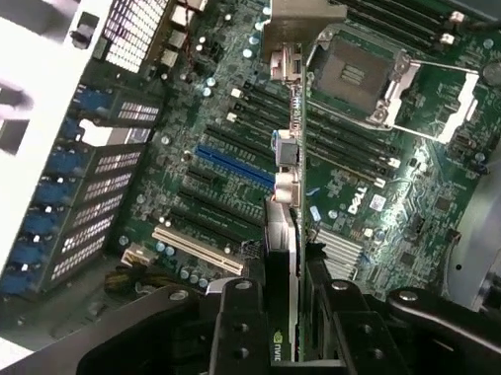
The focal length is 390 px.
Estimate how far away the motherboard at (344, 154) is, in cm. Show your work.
Physical span ≈ 29.9 cm
Edge pixels: (154, 79), (466, 203)
Apparent span = √((466 - 154)² + (203 - 79)²) = 336 px
Distance from the camera = focal length · physical span / apparent span = 390 · 29.9 / 336 = 34.7 cm
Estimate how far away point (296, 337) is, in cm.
13.0
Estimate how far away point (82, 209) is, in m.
0.265
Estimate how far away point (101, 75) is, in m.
0.250
